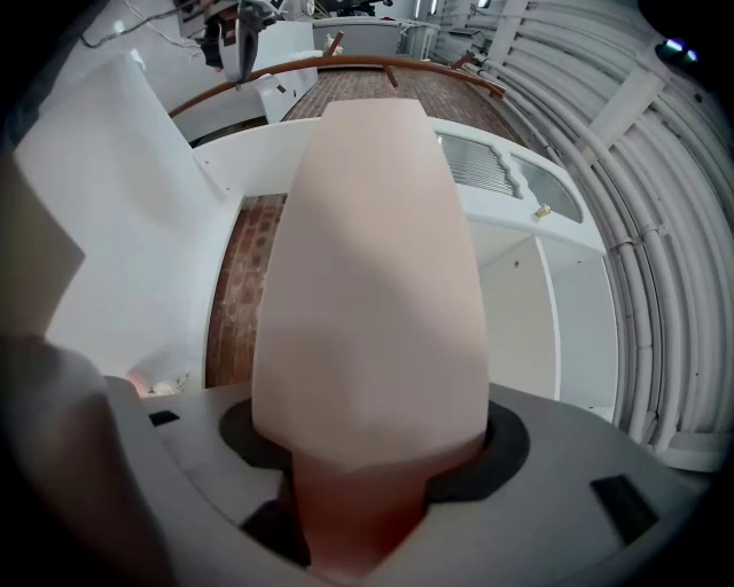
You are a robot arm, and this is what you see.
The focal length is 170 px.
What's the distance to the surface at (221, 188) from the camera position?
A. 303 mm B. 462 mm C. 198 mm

B

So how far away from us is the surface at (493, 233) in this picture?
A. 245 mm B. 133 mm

A

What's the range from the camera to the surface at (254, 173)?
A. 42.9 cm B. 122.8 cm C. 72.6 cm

A

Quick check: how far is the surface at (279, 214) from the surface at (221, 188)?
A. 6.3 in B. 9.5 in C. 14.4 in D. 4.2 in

B

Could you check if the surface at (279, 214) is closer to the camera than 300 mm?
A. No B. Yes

A

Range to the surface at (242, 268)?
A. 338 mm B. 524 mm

B

